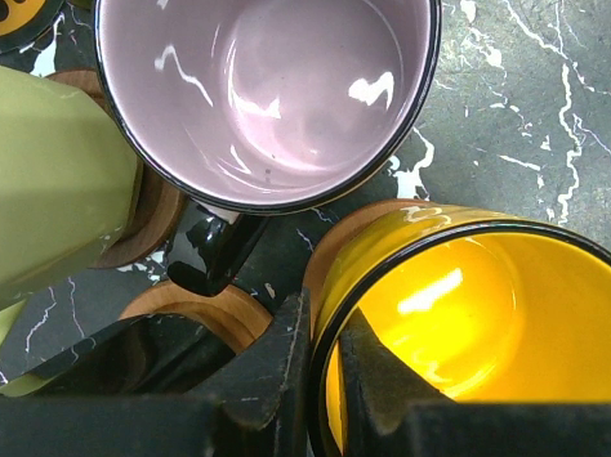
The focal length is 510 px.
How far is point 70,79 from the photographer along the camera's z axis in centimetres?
22.6

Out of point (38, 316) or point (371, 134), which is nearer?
point (371, 134)

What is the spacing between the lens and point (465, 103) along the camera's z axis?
20.9cm

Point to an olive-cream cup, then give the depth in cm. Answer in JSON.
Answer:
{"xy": [38, 177], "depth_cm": 14.0}

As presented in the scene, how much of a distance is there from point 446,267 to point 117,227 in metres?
0.123

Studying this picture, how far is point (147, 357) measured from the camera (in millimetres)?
173

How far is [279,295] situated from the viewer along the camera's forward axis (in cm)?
23.5

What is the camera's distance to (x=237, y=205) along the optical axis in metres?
0.133

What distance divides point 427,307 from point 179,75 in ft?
0.367

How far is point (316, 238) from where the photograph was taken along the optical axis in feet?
0.748

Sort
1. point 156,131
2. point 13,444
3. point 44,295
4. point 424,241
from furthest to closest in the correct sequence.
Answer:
point 44,295 > point 156,131 > point 424,241 > point 13,444

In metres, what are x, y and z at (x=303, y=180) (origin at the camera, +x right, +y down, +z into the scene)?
(-0.001, -0.019, 0.200)

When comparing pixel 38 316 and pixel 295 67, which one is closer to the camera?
pixel 295 67

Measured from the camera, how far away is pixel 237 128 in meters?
0.209

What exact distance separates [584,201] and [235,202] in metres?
0.155

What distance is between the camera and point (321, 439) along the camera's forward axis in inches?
4.57

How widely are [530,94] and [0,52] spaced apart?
0.233 m

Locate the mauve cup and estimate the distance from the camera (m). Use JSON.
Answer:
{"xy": [267, 63], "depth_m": 0.212}

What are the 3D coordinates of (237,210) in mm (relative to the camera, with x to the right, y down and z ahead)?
(-18, -5, 134)
